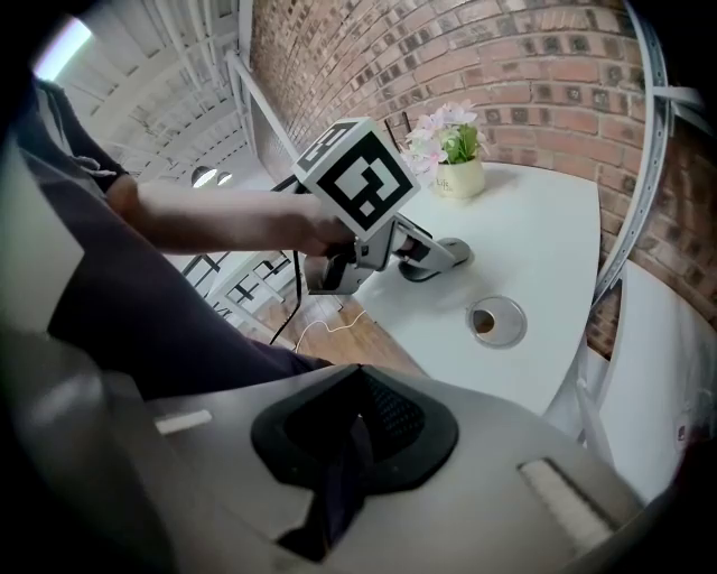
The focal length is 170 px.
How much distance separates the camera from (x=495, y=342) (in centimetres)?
13.6

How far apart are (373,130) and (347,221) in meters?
0.064

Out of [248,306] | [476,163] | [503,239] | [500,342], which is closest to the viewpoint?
[500,342]

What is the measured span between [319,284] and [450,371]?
16.2 centimetres

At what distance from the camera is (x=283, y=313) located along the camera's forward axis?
65.14 inches

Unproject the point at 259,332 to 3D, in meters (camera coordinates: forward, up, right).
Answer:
(1.646, -0.553, -1.133)

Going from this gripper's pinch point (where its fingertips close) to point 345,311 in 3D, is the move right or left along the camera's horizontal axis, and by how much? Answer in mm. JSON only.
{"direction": "left", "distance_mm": 128}

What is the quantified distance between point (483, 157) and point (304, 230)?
0.623 meters

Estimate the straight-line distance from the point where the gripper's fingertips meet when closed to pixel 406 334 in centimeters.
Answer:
10.0

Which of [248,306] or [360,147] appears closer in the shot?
[360,147]

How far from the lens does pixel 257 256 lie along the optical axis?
0.835 m

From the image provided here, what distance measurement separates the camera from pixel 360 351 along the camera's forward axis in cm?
102.1

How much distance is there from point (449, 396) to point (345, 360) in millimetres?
1065

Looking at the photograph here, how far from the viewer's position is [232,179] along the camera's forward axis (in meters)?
3.706

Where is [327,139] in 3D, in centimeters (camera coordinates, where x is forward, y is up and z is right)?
(10.4, 10.7, -2.7)

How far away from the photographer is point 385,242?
14.1 centimetres

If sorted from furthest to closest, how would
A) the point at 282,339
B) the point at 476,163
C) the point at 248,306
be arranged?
the point at 248,306 → the point at 282,339 → the point at 476,163

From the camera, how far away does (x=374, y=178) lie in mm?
105

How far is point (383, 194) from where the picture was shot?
112 millimetres

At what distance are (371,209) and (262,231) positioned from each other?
10.2cm

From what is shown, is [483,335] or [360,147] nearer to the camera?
[360,147]

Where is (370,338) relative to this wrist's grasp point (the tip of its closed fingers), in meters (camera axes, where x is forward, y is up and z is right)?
(0.947, -0.306, 0.054)

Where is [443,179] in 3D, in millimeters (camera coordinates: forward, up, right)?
(327, 229, 180)

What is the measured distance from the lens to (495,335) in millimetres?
140

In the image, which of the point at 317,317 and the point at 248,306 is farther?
the point at 248,306

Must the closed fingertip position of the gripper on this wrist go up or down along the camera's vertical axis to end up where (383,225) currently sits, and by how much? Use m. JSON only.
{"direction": "up", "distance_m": 0.098}

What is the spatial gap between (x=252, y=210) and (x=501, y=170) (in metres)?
0.577
